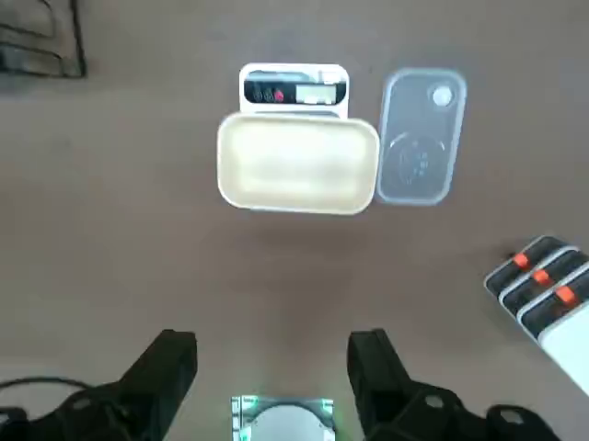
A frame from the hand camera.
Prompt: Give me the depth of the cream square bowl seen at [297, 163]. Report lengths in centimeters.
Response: 48.9

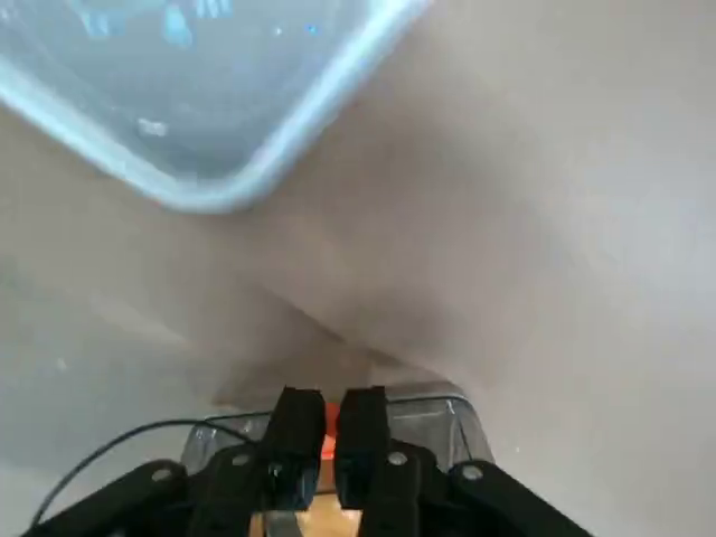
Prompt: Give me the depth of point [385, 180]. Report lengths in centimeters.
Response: 14.4

